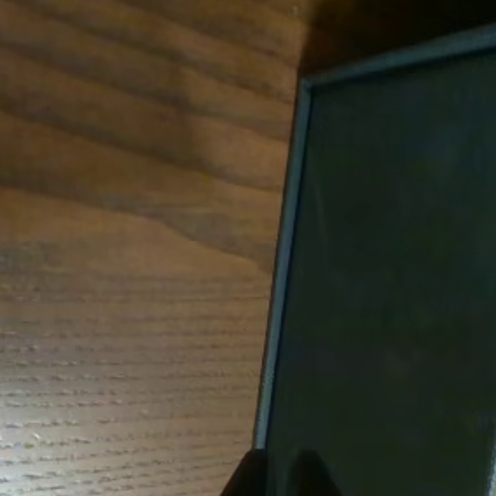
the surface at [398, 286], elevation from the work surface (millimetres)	48
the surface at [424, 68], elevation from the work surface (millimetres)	47
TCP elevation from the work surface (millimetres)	66
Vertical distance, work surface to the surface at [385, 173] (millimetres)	39
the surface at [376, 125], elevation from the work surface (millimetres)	33
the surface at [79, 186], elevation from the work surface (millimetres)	0
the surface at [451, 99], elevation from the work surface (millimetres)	55
